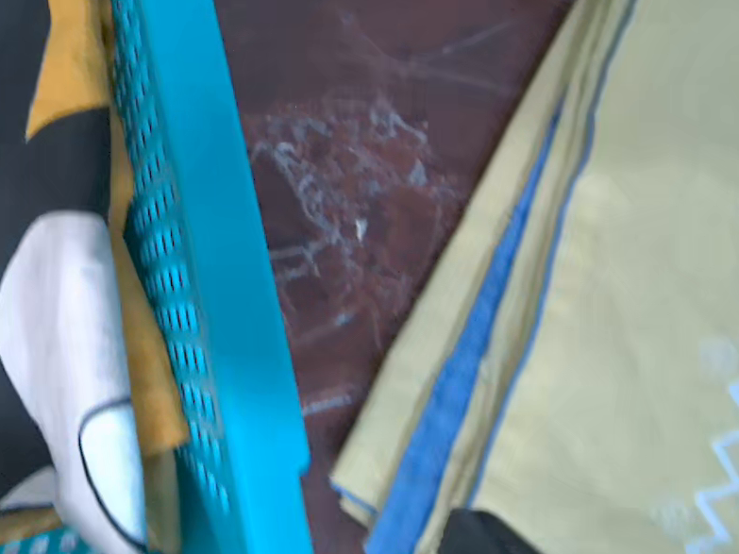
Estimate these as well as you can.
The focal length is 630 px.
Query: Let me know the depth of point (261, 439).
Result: 15.1 cm
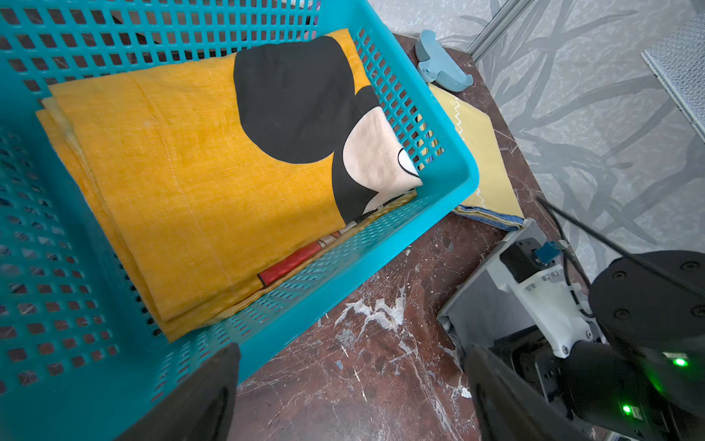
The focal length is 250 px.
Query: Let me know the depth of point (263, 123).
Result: 24.9 cm
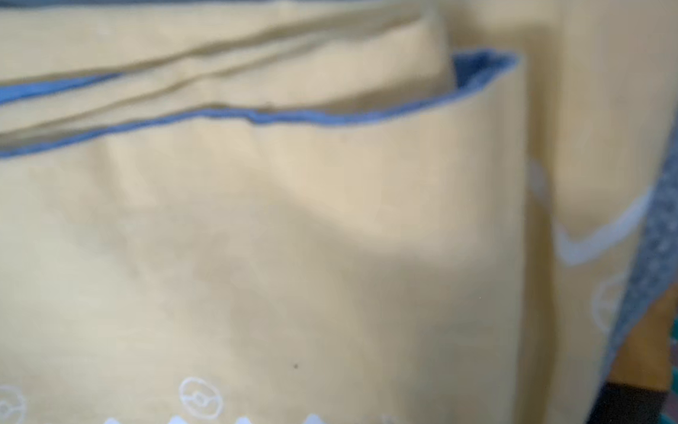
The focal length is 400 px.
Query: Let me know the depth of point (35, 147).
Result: 8.7 cm
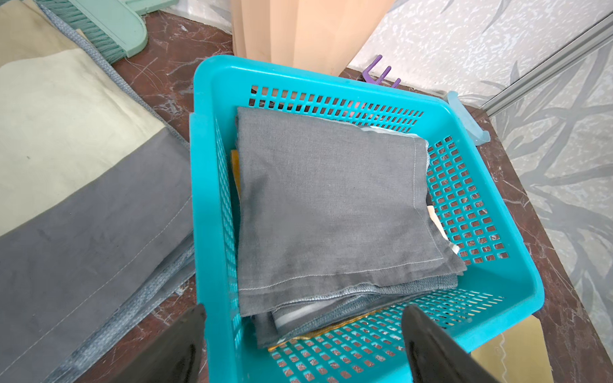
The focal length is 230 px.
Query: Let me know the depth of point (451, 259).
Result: 28.6 cm
